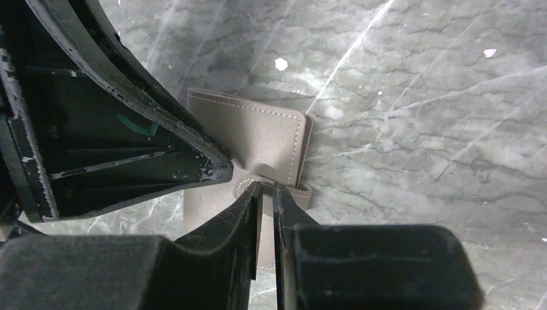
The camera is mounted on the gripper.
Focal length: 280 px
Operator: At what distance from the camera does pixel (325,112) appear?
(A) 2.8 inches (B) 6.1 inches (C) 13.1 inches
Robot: B
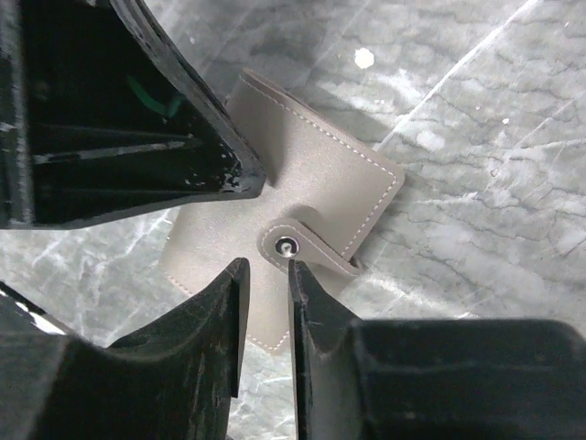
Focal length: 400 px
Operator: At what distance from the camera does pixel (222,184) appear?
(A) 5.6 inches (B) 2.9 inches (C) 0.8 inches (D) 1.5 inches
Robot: A
